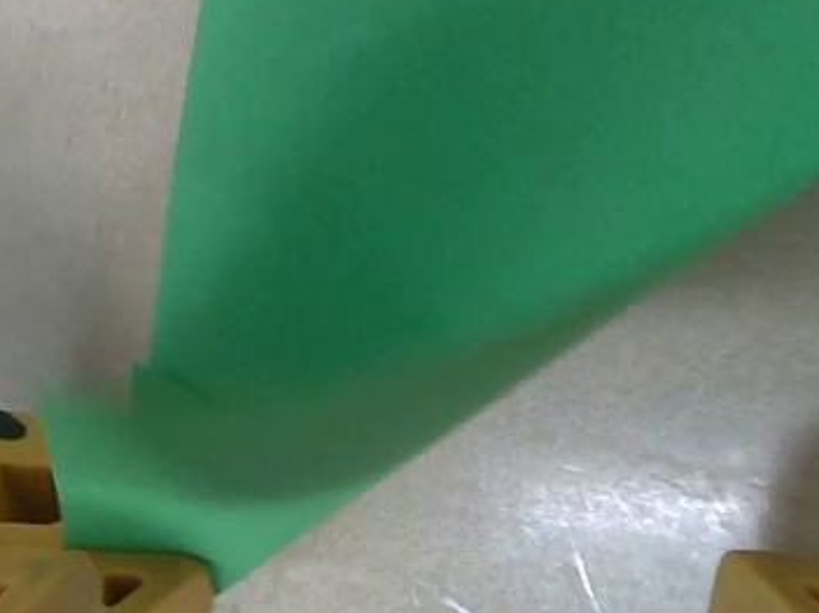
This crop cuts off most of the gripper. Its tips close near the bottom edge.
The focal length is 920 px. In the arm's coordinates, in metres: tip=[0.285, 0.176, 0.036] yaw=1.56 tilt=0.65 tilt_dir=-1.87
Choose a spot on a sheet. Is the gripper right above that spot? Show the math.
Sheet: at (591, 106)
Going straight down, the gripper lands at: (533, 483)
Offset right in the picture ≈ 0.006 m
Offset up in the picture ≈ 0.048 m
Picture right, in the arm's axes = (cos(yaw), sin(yaw)) = (cos(1.56), sin(1.56)) = (0.011, 1.000)
Picture up, in the arm's axes = (-sin(yaw), cos(yaw)) = (-1.000, 0.011)
Move = offset right * picture right + offset up * picture up = 0.006 * (0.011, 1.000) + 0.048 * (-1.000, 0.011) = (-0.048, 0.007) m
New position = tip + move = (0.285, 0.176) + (-0.048, 0.007) = (0.237, 0.183) m
Length of the move = sqrt((-0.048)^2 + 0.007^2) = 0.049 m
Lined up (within 0.02 m)? 0.049 >= 0.02, so no
